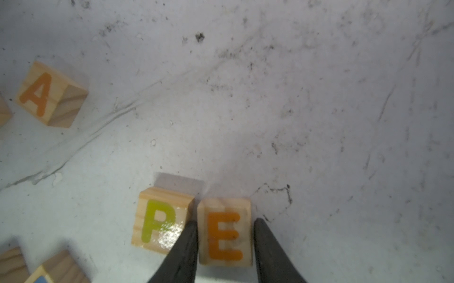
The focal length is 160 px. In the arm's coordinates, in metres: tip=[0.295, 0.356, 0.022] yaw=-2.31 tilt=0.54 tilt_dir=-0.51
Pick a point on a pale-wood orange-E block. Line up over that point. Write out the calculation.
Pale-wood orange-E block: at (225, 235)
Spot straight below the gripper: (225, 229)
Error right in the image ≈ 0.001 m
Error up in the image ≈ 0.001 m
Image right, in the arm's axes = (cos(yaw), sin(yaw)) = (cos(-2.31), sin(-2.31)) = (-0.674, -0.739)
Image up, in the arm's axes = (-sin(yaw), cos(yaw)) = (0.739, -0.674)
Move = error right · image right + error up · image up = 0.001 · (-0.674, -0.739) + 0.001 · (0.739, -0.674) = (0.000, -0.001) m
New position = tip + move = (0.295, 0.356) + (0.000, -0.001) = (0.295, 0.355) m
Length of the move = √(0.000² + (-0.001)²) = 0.001 m
Lined up to begin with (within 0.02 m)? 0.001 < 0.02, so yes
